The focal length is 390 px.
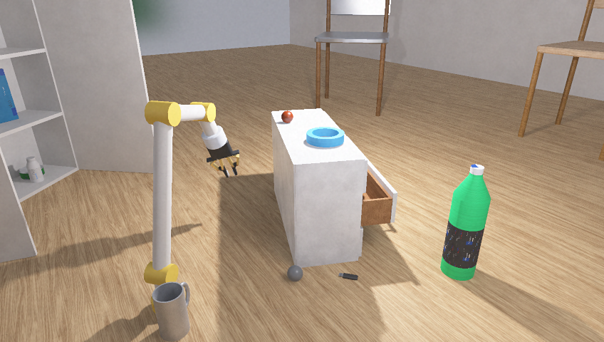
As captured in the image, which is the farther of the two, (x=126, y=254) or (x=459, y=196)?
(x=126, y=254)

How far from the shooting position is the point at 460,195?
3.131 ft

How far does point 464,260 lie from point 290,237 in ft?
1.54

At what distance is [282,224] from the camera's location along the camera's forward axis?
1284 mm

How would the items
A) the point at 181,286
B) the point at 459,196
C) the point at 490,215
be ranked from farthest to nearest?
the point at 490,215 > the point at 459,196 > the point at 181,286

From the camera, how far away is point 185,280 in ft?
3.40

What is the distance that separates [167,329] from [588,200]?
1.48 metres

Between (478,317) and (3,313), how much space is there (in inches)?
44.62

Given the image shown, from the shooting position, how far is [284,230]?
125.3 cm

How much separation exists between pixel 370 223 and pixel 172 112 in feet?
1.94

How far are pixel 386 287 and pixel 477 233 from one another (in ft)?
0.88

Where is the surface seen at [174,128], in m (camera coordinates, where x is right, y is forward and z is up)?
(-0.729, 2.213, 0.242)

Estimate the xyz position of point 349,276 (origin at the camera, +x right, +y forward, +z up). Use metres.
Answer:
(0.126, 1.036, -0.280)

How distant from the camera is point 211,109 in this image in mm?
1074

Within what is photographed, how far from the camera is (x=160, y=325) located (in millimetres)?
843

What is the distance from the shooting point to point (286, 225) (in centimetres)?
119.9

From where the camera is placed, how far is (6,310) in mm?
942

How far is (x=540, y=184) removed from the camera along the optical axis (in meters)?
1.54

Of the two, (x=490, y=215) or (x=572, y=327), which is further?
(x=490, y=215)

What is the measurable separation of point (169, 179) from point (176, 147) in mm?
1122

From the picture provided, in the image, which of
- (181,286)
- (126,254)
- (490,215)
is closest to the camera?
(181,286)

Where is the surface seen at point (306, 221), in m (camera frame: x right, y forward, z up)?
(0.012, 1.023, -0.134)
